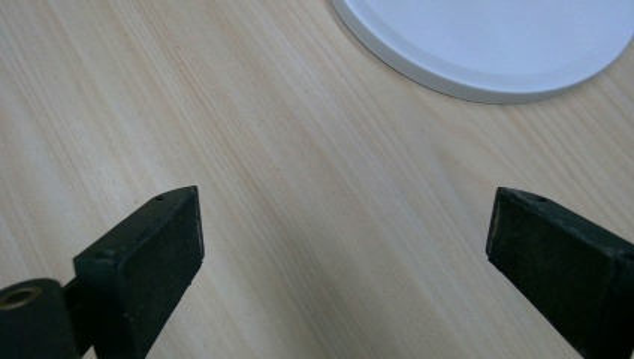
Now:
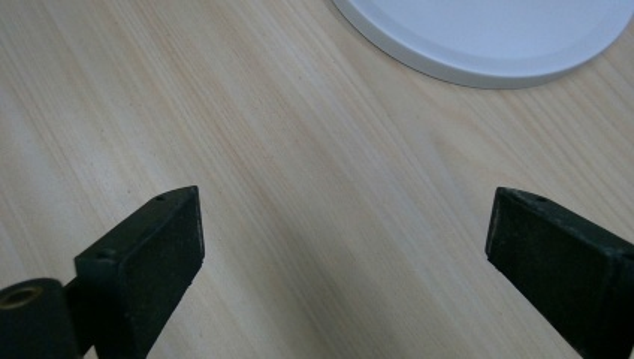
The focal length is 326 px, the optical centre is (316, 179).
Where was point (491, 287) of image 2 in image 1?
[493, 302]
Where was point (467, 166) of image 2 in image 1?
[470, 181]
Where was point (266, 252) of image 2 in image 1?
[271, 263]
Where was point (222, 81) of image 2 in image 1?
[229, 93]
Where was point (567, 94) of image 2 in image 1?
[570, 110]
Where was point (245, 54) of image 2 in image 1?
[253, 67]
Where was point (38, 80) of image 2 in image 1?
[48, 89]
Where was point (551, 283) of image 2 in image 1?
on the gripper
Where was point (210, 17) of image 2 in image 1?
[218, 29]
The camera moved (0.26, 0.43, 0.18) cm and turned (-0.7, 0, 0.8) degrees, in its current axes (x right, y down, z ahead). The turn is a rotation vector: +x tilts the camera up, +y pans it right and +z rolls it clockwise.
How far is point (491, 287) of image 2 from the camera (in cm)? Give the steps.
Same point in image 1: (493, 302)
Lens distortion: small
With the camera's turn undone = (493, 302) rotated by (0.7, 0, -0.8) degrees = (494, 295)
Disparity in y = 295 - 287 = 8 px, too small to triangulate
Depth ≈ 15.8 cm
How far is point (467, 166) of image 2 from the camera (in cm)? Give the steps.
Same point in image 1: (470, 181)
Lens distortion: small
With the camera's turn undone = (470, 181) rotated by (0.7, 0, -0.8) degrees = (470, 175)
Disparity in y = 175 - 166 = 9 px, too small to triangulate
Depth ≈ 17.2 cm
